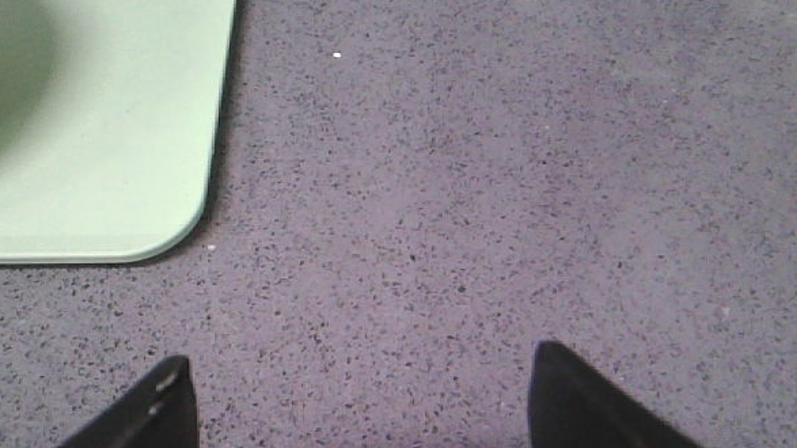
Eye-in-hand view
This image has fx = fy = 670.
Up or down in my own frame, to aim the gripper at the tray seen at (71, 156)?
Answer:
down
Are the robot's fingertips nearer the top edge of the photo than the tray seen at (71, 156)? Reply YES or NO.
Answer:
NO
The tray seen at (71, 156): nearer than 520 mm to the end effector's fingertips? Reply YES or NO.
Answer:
YES
